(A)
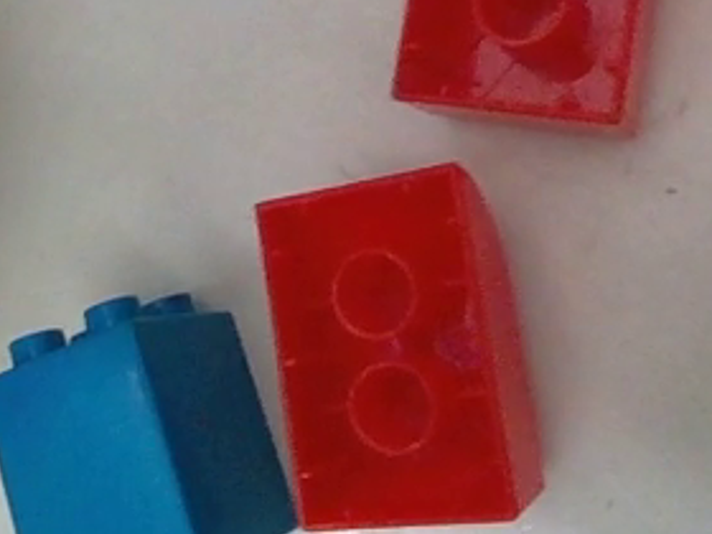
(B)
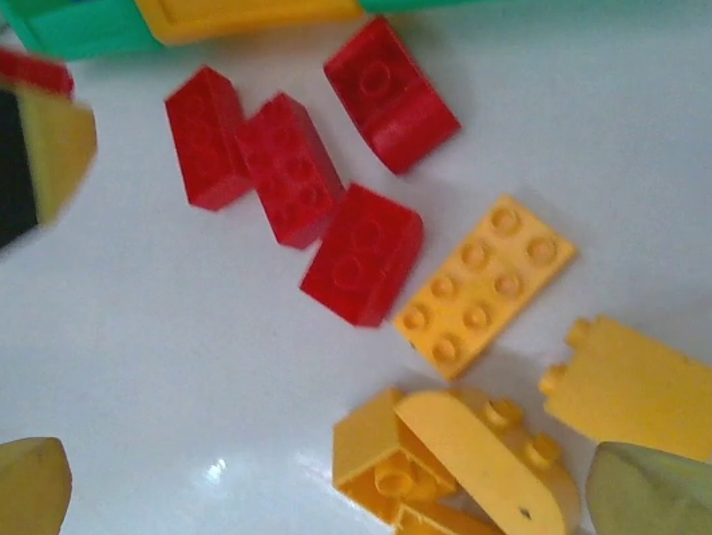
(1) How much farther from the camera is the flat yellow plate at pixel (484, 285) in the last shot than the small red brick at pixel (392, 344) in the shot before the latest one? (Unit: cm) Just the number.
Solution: 4.4
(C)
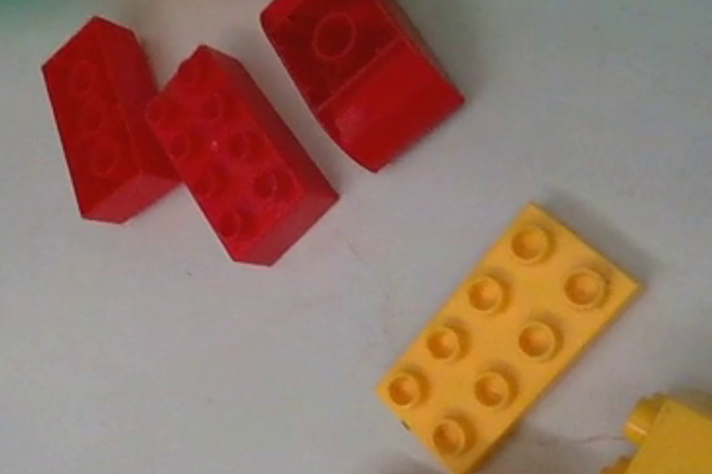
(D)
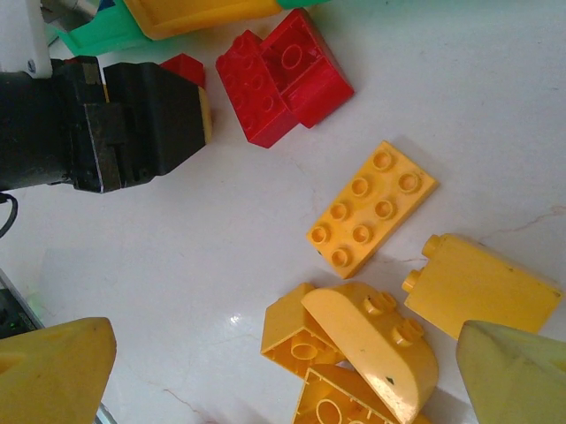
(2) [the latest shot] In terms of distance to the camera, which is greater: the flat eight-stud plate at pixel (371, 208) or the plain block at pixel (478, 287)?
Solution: flat eight-stud plate
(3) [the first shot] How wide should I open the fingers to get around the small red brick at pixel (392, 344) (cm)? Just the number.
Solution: 3.6
